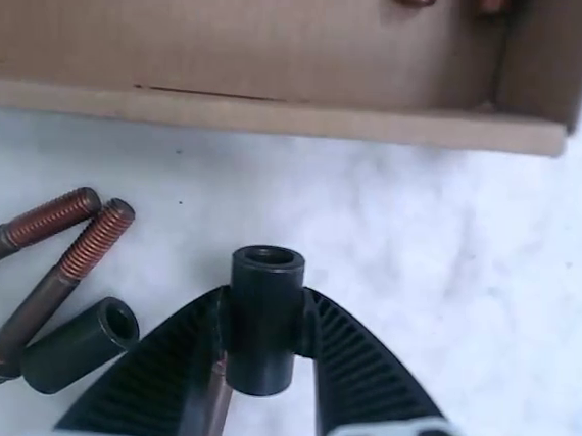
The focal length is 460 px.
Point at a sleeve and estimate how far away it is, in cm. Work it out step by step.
Location: (268, 343)
Endpoints: (262, 396), (269, 247)
Apparent size = sqrt((269 - 262)**2 + (396 - 247)**2) = 149 px
Actual size ~ 4.0 cm
Distance = focal length * actual size / apparent size = 460 * 4.0 / 149 = 12.3 cm
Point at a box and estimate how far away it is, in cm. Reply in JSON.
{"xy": [246, 114], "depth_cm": 9.0}
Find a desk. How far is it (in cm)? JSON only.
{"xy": [431, 246], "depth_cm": 13.7}
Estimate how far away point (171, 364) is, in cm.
9.8
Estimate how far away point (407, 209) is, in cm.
13.5
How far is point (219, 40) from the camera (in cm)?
12.5
